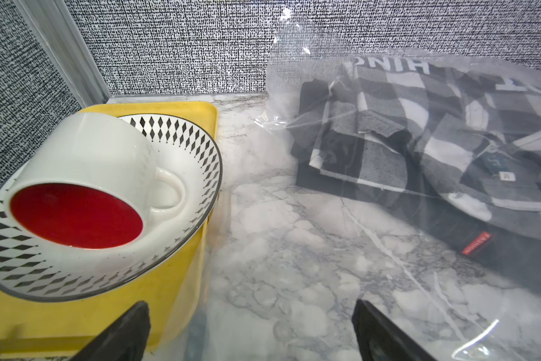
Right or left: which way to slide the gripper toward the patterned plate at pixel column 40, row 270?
left
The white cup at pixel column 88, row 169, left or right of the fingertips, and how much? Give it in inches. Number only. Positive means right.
-4.2
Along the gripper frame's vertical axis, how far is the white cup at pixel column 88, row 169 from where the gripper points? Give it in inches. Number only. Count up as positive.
1.5
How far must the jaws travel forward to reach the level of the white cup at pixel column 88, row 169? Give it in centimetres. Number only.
6.9
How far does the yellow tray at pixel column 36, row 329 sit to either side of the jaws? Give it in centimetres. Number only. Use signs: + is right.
-15.7
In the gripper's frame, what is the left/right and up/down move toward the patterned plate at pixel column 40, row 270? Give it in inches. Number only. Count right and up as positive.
[-6.2, -1.3]
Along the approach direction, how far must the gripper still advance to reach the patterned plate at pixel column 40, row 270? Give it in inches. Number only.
2.1
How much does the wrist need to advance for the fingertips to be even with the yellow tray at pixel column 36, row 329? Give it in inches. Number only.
1.3
